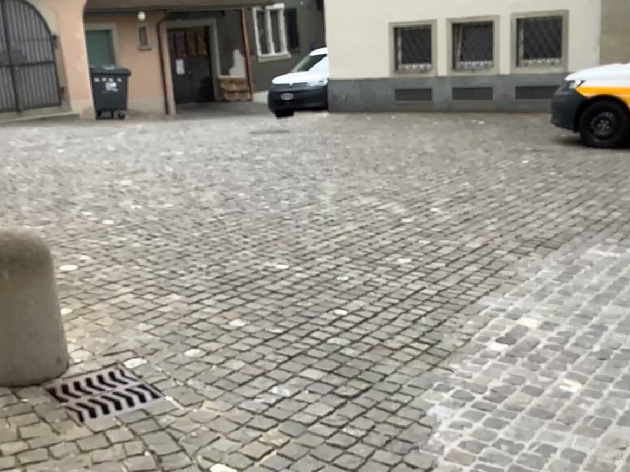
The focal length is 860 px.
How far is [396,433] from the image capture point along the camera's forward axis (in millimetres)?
3331

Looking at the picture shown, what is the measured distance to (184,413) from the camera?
3454 millimetres

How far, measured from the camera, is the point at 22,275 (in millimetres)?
3749

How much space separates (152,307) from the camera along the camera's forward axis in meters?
4.75

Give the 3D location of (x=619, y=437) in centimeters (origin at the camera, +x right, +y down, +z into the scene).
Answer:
(119, 79, 338)

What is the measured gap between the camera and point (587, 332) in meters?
4.70

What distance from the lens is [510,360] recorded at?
419 cm

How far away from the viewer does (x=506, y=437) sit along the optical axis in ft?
11.0

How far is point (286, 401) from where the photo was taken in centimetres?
360

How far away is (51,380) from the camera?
379 centimetres
